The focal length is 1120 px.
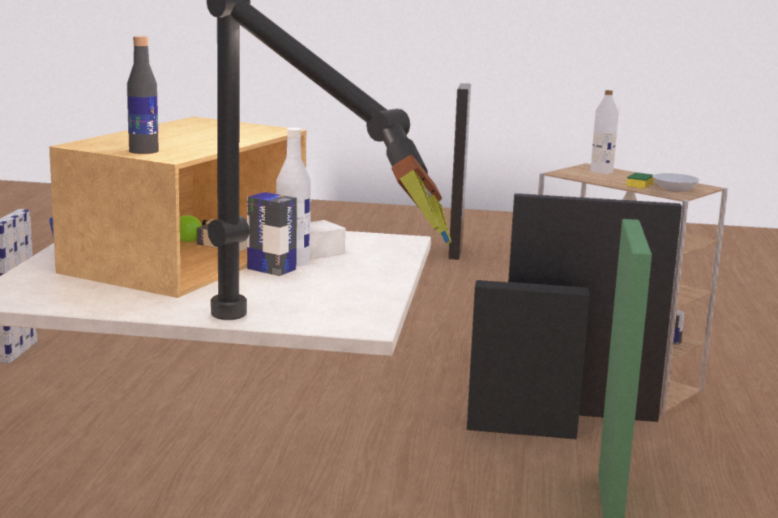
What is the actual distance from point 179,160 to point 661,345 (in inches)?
89.10

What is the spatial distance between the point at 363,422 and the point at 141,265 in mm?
1808

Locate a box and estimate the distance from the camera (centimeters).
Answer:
(271, 233), 238.8 centimeters

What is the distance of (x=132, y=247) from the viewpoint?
7.414 feet

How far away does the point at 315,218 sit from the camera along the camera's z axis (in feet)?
22.119

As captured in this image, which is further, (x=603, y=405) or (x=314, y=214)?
(x=314, y=214)

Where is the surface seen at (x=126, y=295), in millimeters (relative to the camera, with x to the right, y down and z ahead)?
(-526, 74, 2242)

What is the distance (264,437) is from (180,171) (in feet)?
4.423

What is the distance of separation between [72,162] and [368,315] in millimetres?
686

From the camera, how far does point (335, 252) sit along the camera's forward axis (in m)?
2.574

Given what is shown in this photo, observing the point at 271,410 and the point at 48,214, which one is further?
the point at 48,214

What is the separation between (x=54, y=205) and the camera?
7.635 ft

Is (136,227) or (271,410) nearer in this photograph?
(136,227)

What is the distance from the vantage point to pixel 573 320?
3733 mm

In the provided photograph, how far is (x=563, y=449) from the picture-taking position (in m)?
3.770

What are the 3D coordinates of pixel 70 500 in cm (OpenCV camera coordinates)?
(-94.5, 71.9, 332.1)

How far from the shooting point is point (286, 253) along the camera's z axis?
241.1 cm

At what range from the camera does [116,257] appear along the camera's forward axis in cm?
228.6
